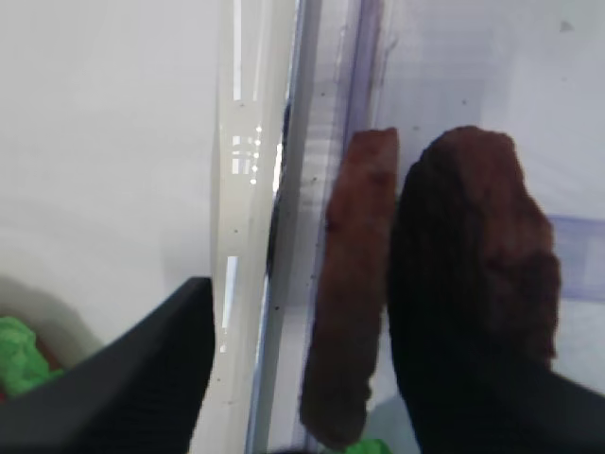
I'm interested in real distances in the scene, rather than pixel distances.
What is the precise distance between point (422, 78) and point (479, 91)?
0.075 feet

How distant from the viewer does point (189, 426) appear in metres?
0.101

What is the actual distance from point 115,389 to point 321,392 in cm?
4.6

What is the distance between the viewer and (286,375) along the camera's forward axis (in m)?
0.197

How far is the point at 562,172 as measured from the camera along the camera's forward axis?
0.604ft

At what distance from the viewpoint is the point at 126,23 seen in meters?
0.168

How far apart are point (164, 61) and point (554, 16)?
0.476 ft

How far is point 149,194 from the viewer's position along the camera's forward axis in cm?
17.9

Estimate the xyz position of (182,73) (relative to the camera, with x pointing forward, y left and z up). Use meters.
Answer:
(0.172, 0.045, 0.052)

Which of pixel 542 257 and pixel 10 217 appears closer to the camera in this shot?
pixel 542 257

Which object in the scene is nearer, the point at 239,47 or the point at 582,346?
the point at 239,47

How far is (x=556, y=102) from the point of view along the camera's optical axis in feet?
0.586

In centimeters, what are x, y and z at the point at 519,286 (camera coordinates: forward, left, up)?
(9.1, -4.2, -1.4)

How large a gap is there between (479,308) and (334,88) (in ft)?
0.349

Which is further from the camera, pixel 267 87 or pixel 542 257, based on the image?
pixel 267 87

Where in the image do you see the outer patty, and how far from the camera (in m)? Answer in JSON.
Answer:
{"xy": [473, 256], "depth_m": 0.100}

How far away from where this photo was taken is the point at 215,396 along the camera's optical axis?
0.196m

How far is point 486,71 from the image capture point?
176 mm
